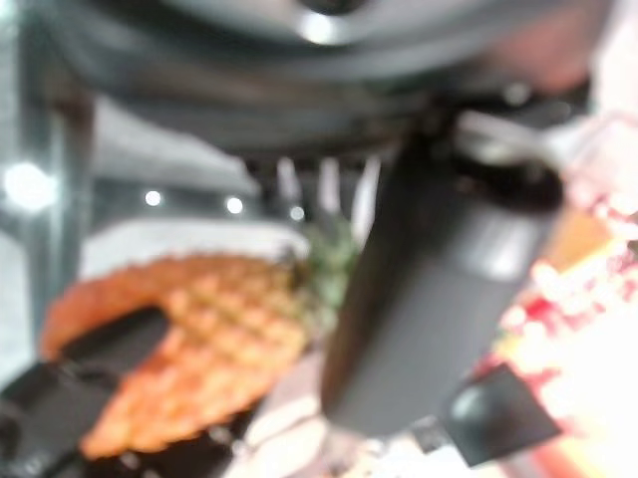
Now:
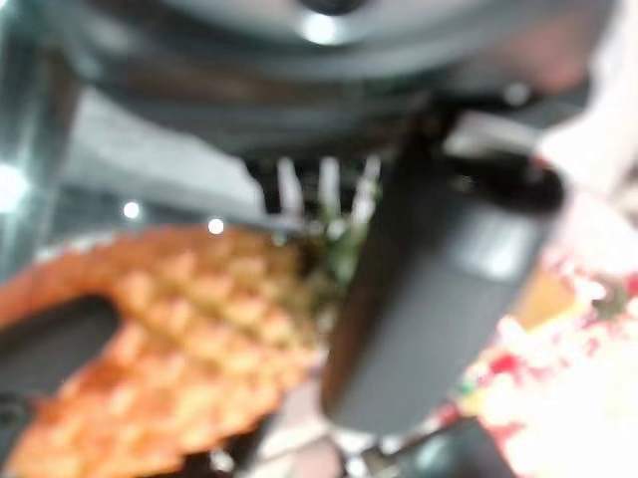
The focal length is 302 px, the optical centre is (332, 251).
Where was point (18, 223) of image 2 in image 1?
[62, 225]
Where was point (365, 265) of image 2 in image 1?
on the gripper
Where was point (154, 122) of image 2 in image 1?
on the gripper
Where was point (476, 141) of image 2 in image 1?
moved
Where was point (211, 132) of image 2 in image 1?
on the gripper
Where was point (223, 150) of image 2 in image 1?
on the gripper
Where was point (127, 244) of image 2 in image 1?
moved
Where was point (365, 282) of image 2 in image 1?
on the gripper
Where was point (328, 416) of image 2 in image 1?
on the gripper
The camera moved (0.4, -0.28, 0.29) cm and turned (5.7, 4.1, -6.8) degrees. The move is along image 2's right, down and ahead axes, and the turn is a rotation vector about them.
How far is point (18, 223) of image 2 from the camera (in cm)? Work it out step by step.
Match in image 1: (62, 225)
Lens distortion: small
Without the rotation = (62, 225) rotated by (-5.7, -4.1, 6.8) degrees = (27, 219)
Disparity in x = 27 - 18 = 9 px, too small to triangulate
Estimated depth ~ 18.4 cm
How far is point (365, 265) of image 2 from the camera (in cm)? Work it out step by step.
Match in image 1: it moves with the camera, so can't triangulate
Estimated depth ~ 6.6 cm
